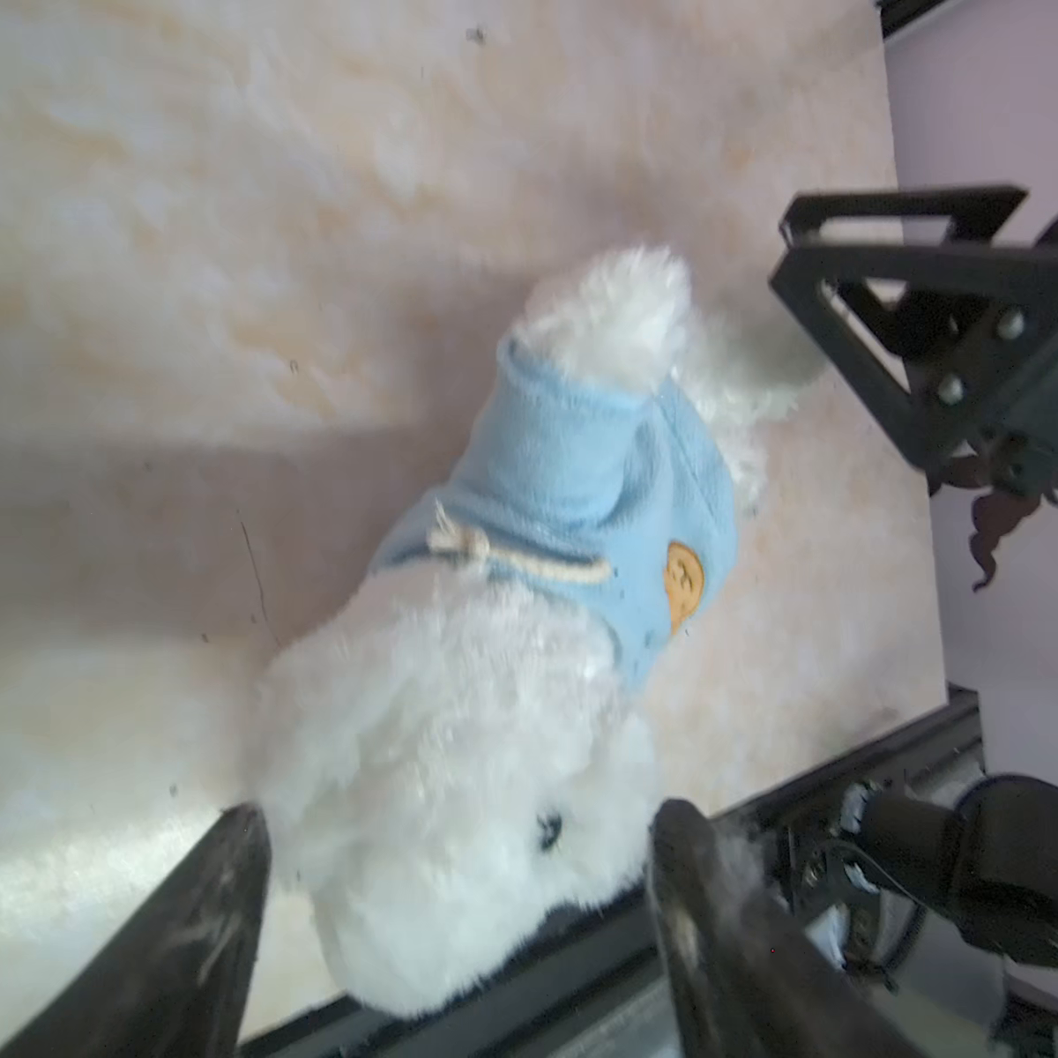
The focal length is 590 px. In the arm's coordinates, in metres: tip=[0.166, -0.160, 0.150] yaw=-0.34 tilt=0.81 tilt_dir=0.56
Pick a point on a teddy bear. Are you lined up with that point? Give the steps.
Teddy bear: pixel (459, 795)
Going straight down, the gripper lands at: (341, 776)
Gap right in the picture ≈ 0.019 m
Gap up in the picture ≈ -0.003 m
Picture right, in the arm's axes = (cos(yaw), sin(yaw)) = (cos(-0.34), sin(-0.34)) = (0.943, -0.333)
Picture up, in the arm's axes = (-sin(yaw), cos(yaw)) = (0.333, 0.943)
Move = gap right · picture right + gap up · picture up = 0.019 · (0.943, -0.333) + (-0.003) · (0.333, 0.943) = (0.017, -0.009) m
Target = tip + move = (0.166, -0.160) + (0.017, -0.009) = (0.183, -0.169) m
Distance to move = √(0.017² + (-0.009)²) = 0.019 m
Lined up (within 0.02 m)? 0.019 < 0.02, so yes
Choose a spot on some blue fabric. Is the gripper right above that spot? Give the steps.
Blue fabric: pixel (589, 472)
Going straight down, the gripper lands at: (341, 776)
Gap right in the picture ≈ 0.076 m
Gap up in the picture ≈ 0.070 m
Picture right, in the arm's axes = (cos(yaw), sin(yaw)) = (cos(-0.34), sin(-0.34)) = (0.943, -0.333)
Picture up, in the arm's axes = (-sin(yaw), cos(yaw)) = (0.333, 0.943)
Move = gap right · picture right + gap up · picture up = 0.076 · (0.943, -0.333) + 0.070 · (0.333, 0.943) = (0.095, 0.041) m
Target = tip + move = (0.166, -0.160) + (0.095, 0.041) = (0.261, -0.119) m
Distance to move = √(0.095² + 0.041²) = 0.103 m
Lined up (within 0.02 m)? 0.103 ≥ 0.02, so no
